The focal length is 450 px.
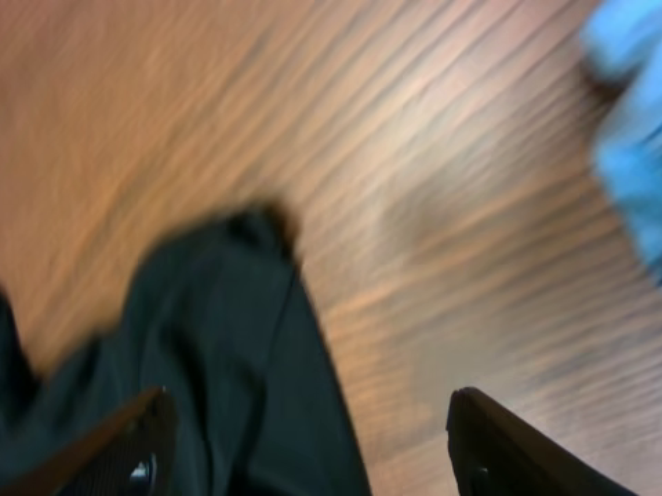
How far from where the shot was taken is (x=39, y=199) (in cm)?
27.1

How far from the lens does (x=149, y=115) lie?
0.752ft

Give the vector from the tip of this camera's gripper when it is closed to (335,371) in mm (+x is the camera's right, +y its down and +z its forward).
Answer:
(7, 28, 133)

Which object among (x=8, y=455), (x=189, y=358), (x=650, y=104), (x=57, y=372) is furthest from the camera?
(x=8, y=455)

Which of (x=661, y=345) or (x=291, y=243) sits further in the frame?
(x=291, y=243)

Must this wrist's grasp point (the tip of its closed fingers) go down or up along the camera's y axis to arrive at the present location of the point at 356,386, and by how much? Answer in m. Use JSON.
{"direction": "down", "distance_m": 0.035}

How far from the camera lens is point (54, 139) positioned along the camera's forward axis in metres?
0.256

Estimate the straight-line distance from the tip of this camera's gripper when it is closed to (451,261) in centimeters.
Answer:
11.8

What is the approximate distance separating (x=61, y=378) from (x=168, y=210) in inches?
5.81

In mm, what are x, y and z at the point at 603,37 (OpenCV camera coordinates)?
(89, -69, 149)

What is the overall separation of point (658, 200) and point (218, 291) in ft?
0.643

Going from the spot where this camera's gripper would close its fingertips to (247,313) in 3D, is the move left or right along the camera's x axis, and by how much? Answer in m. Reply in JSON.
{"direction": "left", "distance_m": 0.040}

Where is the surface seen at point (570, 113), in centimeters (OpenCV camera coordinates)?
(8.8, -5.0, 16.8)

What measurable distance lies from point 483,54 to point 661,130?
6.5 centimetres

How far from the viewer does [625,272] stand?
6.84 inches

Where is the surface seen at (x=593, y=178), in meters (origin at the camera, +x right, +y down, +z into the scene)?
(0.098, -0.026, 0.170)

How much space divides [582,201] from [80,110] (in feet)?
0.833

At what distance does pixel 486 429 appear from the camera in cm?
7.7

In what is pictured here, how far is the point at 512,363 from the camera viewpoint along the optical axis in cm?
19.7

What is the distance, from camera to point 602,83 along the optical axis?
162mm

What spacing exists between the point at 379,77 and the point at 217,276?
12.8cm

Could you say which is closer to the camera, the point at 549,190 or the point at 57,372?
the point at 549,190

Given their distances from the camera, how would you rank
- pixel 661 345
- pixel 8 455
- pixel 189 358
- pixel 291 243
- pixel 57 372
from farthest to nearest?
pixel 8 455
pixel 57 372
pixel 189 358
pixel 291 243
pixel 661 345

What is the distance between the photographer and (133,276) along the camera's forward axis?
0.256 m

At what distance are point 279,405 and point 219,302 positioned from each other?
65 millimetres

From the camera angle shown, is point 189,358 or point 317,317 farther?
point 189,358

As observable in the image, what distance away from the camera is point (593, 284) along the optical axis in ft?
0.585
